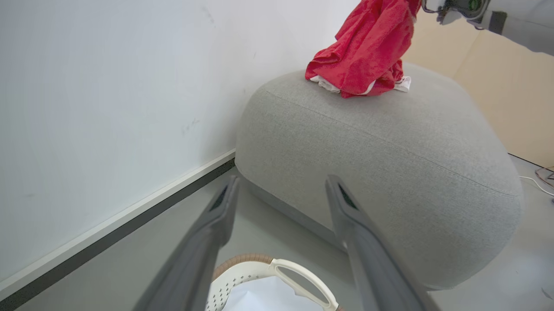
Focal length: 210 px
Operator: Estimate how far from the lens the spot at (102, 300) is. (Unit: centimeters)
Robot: Approx. 36.4 cm
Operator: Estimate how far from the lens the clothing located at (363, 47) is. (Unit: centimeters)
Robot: Approx. 37.5 cm
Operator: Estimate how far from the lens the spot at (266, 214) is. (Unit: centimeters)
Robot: Approx. 59.0 cm
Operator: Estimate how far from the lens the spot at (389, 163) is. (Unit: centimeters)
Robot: Approx. 34.7 cm
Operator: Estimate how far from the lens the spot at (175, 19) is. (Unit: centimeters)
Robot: Approx. 35.6 cm
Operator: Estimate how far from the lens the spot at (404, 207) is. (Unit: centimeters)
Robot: Approx. 34.9 cm
